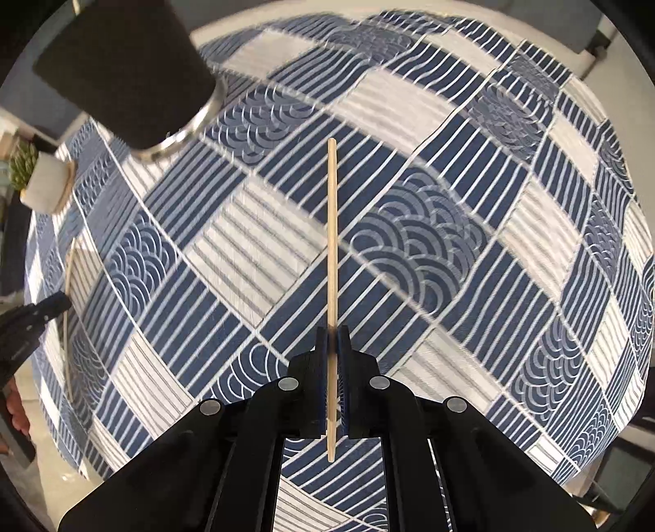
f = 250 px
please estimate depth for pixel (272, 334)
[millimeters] 148 mm.
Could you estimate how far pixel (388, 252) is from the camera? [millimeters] Approximately 146 mm.
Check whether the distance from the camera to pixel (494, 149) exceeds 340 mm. no
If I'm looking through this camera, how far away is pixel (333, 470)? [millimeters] I'd say 132 mm.
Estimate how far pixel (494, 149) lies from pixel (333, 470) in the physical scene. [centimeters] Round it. Roughly 26 cm in a straight line.
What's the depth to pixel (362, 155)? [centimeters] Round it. Roughly 15 cm.
